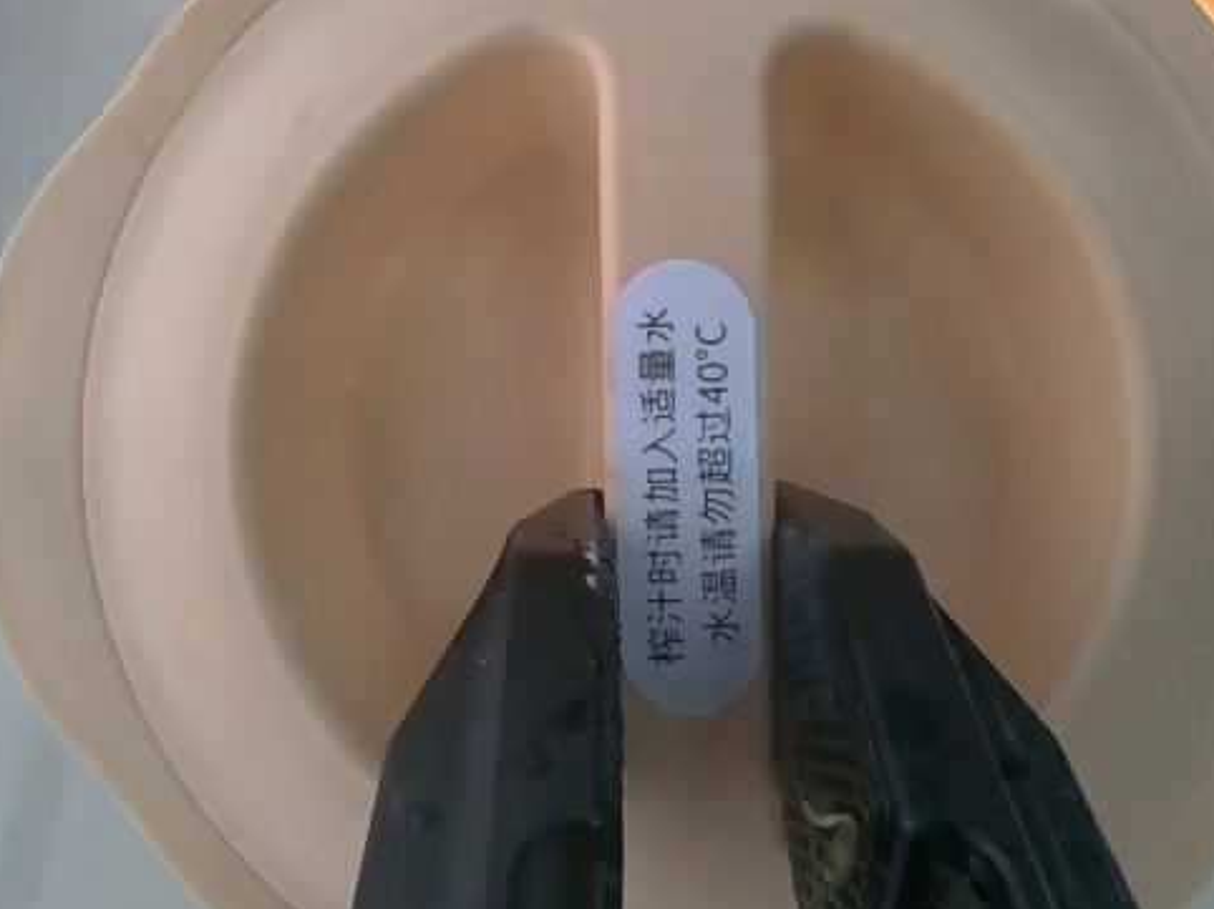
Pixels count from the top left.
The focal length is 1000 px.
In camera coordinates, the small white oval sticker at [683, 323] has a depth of 9 cm.
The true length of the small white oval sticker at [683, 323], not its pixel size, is 4 cm.
